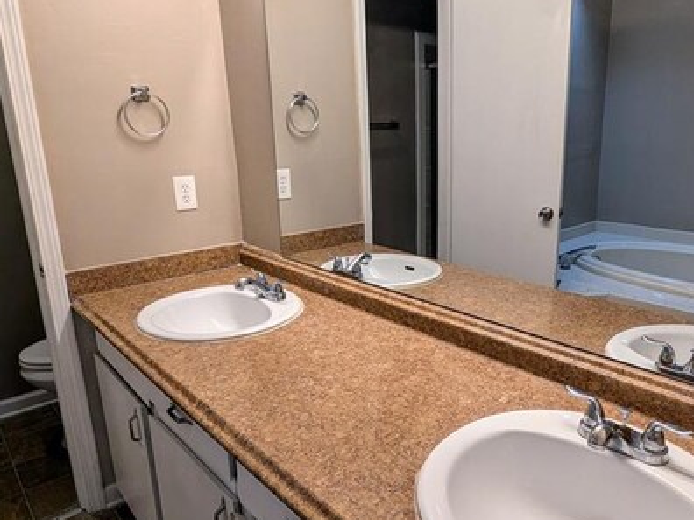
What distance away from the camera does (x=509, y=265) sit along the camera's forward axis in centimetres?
124

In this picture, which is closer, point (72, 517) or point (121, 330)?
point (121, 330)

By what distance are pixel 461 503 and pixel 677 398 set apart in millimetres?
430

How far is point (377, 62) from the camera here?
4.99ft

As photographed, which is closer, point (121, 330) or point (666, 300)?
point (666, 300)

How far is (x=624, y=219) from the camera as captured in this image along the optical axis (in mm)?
1015

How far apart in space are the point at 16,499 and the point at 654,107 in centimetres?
248

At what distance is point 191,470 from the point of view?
4.08ft

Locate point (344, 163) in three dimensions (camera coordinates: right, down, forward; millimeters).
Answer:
(-3, -309, 1745)

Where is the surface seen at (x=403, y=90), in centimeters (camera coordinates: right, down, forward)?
(16, -46, 146)

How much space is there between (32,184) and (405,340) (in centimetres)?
122

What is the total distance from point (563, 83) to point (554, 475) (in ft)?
2.49

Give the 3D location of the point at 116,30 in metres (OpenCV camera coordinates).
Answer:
(-0.72, -0.72, 1.77)

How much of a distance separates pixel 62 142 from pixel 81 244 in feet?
1.07

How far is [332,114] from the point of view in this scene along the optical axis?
5.74 feet

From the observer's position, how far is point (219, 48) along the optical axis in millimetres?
2000

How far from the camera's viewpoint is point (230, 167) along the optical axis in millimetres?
2097

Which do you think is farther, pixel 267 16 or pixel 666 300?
pixel 267 16

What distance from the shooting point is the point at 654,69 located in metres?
0.93

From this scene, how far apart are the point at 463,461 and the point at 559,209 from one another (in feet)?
2.00

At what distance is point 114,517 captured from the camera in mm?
2009

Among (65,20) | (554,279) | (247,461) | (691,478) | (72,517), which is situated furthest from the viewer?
(72,517)

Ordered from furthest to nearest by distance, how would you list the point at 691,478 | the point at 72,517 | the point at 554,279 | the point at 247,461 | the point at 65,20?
the point at 72,517 > the point at 65,20 > the point at 554,279 > the point at 247,461 > the point at 691,478
